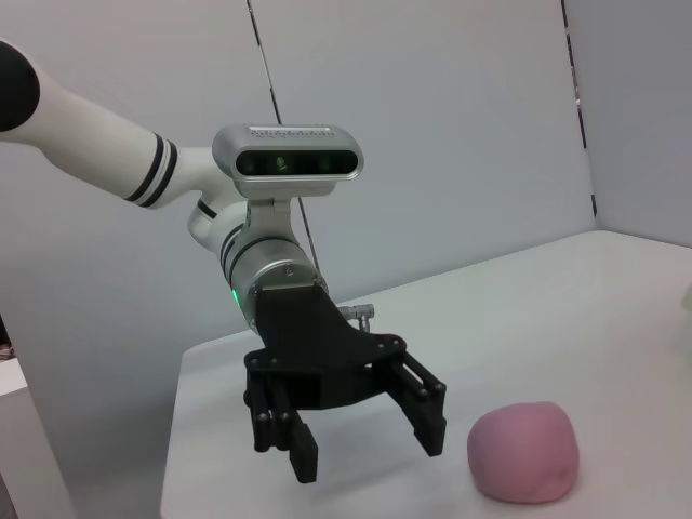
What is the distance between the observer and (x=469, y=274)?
878mm

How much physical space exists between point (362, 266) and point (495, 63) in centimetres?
32.7

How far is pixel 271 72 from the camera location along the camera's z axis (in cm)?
82.5

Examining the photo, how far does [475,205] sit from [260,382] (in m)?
0.591

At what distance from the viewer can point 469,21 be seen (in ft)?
2.842

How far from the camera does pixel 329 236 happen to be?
2.908ft

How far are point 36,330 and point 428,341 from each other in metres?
0.502

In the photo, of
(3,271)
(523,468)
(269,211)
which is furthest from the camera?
(3,271)

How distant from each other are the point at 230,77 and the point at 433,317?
0.386m

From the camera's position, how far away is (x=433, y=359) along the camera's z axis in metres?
0.621

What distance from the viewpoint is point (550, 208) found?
942 mm

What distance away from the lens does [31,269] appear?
815 millimetres

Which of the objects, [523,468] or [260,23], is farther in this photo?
[260,23]

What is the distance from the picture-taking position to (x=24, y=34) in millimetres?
757

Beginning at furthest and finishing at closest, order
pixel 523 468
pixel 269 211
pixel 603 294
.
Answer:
pixel 603 294, pixel 269 211, pixel 523 468

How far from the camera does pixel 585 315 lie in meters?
0.643

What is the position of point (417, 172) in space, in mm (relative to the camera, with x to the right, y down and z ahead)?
(88, -121, 892)

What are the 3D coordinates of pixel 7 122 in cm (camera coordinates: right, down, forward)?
(-22.8, -9.1, 43.6)

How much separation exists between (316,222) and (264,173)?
0.441 meters

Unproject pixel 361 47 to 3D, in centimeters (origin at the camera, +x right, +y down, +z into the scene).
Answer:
(1.0, -27.5, 84.3)

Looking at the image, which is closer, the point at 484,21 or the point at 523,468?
the point at 523,468

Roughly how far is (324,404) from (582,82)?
687 mm

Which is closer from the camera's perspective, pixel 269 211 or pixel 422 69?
pixel 269 211
